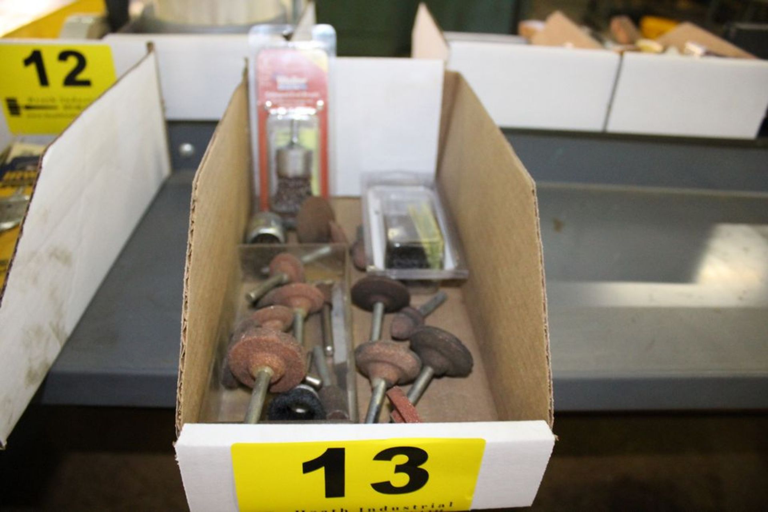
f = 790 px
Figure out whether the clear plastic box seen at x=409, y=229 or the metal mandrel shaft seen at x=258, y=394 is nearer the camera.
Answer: metal mandrel shaft
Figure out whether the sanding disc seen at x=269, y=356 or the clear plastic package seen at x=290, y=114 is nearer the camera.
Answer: sanding disc
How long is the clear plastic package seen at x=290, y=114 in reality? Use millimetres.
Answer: 143
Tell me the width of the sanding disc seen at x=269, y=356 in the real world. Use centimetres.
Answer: 3.9
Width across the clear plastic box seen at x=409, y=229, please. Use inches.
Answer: 2.4
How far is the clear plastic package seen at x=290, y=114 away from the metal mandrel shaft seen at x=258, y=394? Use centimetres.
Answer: 24.7
